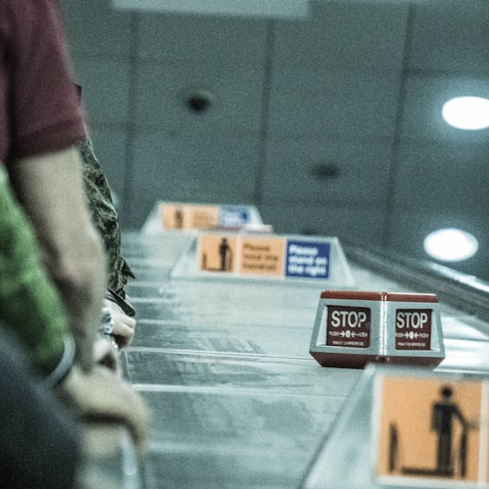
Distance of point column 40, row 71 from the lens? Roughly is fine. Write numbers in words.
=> One hundred thirty-seven centimetres
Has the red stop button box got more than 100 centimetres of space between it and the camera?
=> Yes
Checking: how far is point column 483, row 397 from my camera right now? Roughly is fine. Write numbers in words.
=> One hundred forty centimetres
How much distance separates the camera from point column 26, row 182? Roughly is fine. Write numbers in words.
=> One hundred thirty-eight centimetres
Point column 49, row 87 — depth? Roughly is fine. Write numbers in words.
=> One hundred thirty-seven centimetres
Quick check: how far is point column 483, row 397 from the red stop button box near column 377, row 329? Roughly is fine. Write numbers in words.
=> Fifty-nine centimetres
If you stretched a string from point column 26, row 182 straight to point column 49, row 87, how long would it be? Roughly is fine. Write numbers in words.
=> Nine centimetres
